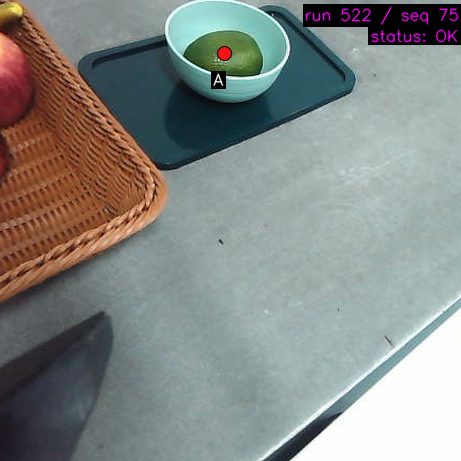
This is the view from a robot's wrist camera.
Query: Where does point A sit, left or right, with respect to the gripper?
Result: left
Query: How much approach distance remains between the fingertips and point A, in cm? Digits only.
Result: 39.2
